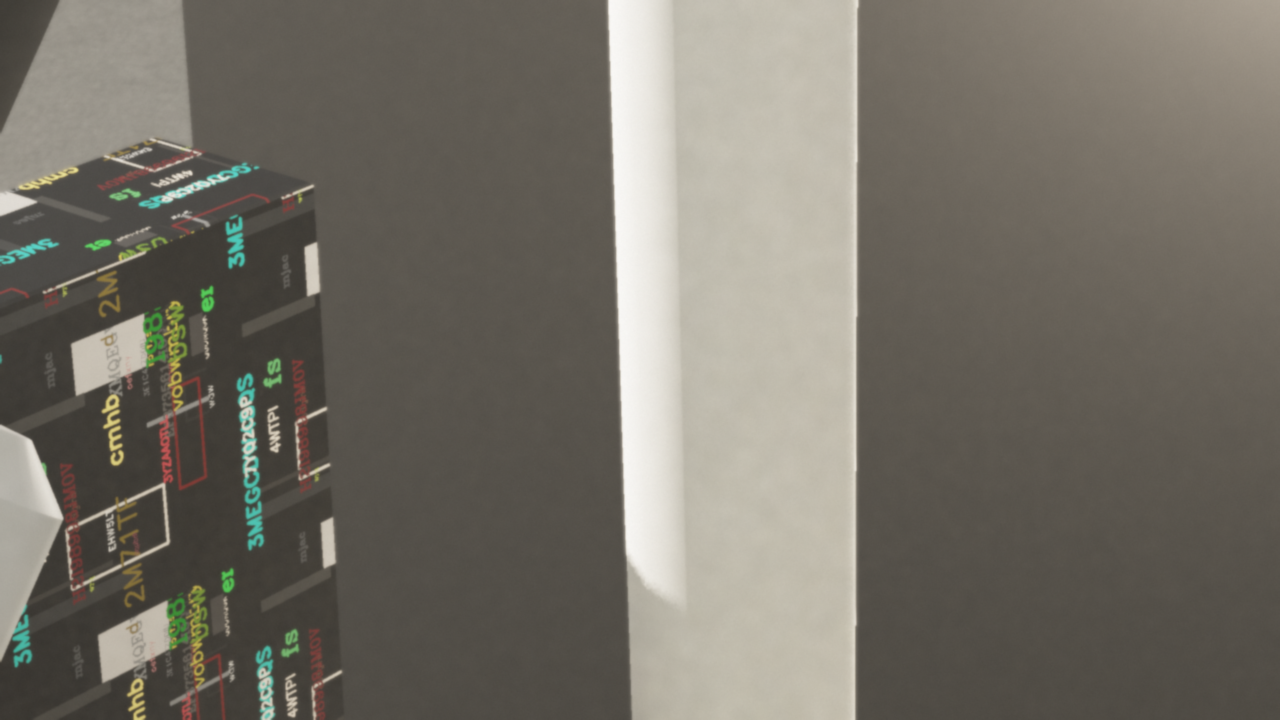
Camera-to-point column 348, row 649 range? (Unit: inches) The camera is 50.4 inches from point column 348, row 649.
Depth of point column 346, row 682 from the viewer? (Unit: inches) Point column 346, row 682 sits about 50.6 inches away.
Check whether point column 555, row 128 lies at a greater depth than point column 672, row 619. Yes
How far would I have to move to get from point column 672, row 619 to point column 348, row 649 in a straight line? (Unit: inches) Somewhere around 25.1 inches.
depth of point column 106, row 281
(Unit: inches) Approximately 28.8 inches.
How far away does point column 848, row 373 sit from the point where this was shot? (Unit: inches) I'd estimate 25.2 inches.
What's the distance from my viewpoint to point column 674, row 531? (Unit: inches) I'd estimate 25.4 inches.
